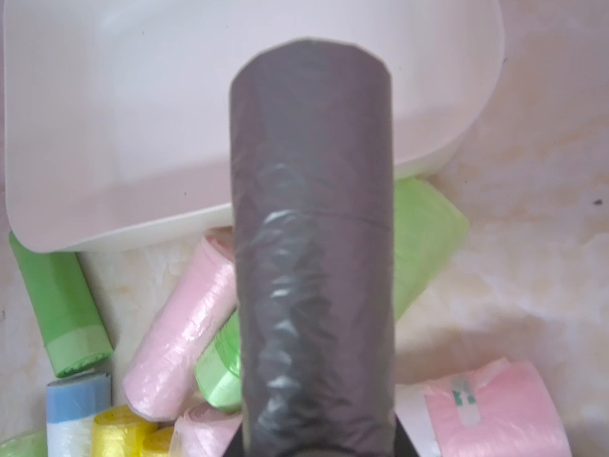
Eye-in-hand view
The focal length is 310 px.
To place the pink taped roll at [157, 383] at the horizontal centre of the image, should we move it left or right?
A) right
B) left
A)
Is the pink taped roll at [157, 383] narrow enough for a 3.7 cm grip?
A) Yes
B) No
B)
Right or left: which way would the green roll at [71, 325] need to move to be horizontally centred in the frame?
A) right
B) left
A)
